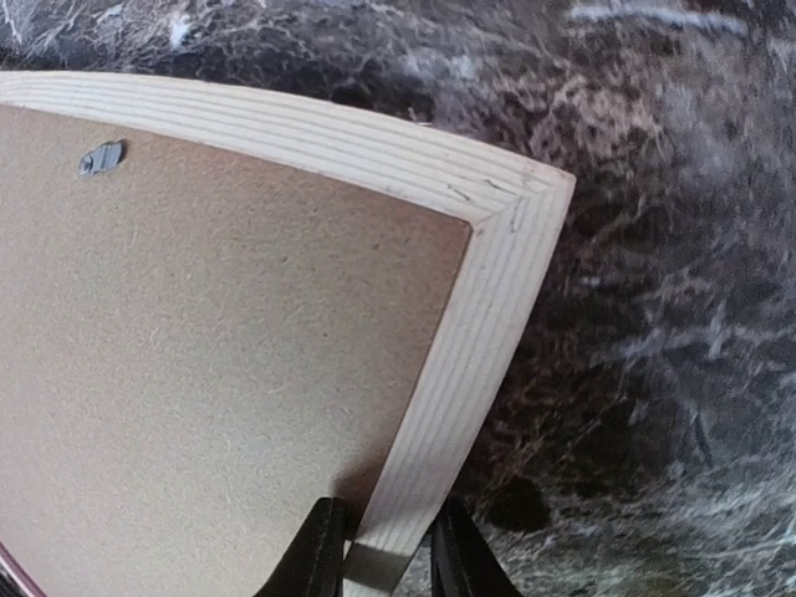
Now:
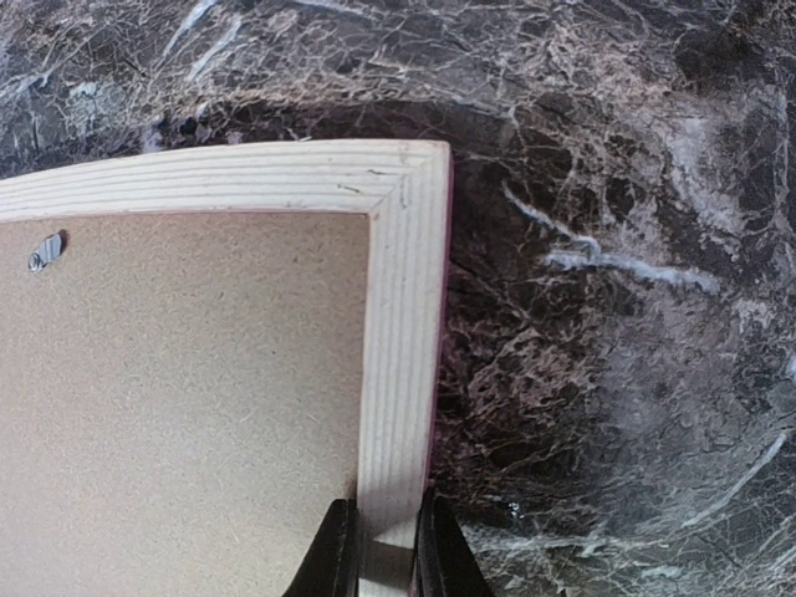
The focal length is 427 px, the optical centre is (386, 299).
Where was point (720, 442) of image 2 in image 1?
out of view
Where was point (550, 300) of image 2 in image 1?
[587, 48]
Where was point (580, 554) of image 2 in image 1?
[706, 355]
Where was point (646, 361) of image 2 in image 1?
[703, 99]
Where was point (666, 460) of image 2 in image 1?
[764, 214]
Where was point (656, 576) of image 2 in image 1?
[795, 386]
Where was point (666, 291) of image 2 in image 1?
[696, 33]
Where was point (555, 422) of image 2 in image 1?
[633, 172]
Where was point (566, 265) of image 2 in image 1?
[592, 17]
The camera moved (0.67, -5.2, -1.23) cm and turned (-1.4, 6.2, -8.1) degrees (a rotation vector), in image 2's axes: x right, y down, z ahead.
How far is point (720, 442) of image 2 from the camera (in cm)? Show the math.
Same point in image 1: out of view, so can't triangulate
Depth by eye ≈ 8.7 cm
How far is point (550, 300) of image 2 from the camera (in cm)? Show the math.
Same point in image 1: (587, 48)
Lens distortion: too large to triangulate
Depth by eye ≈ 9.3 cm
